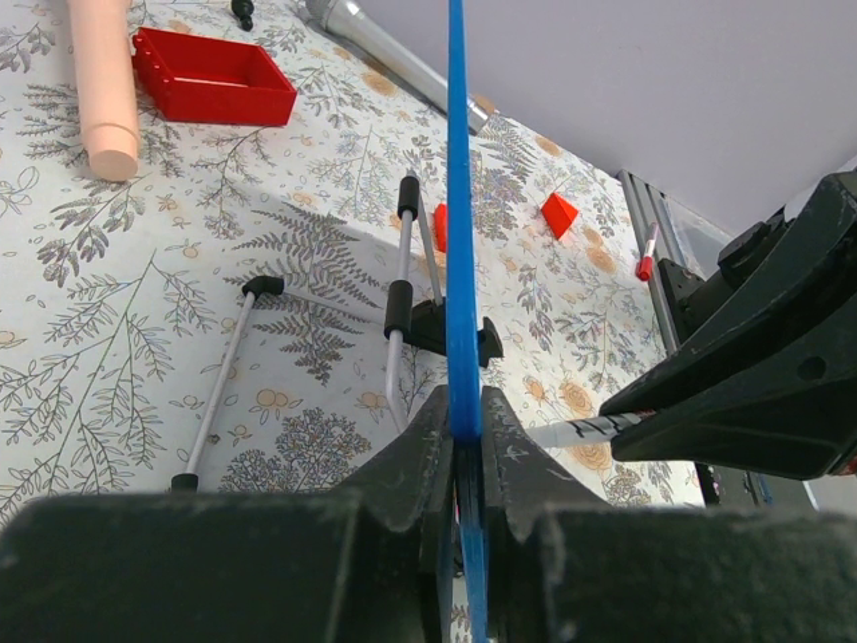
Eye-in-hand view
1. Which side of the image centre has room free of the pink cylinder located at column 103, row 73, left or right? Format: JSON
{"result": "right"}
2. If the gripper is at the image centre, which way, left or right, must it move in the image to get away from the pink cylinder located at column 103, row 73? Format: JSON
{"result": "right"}
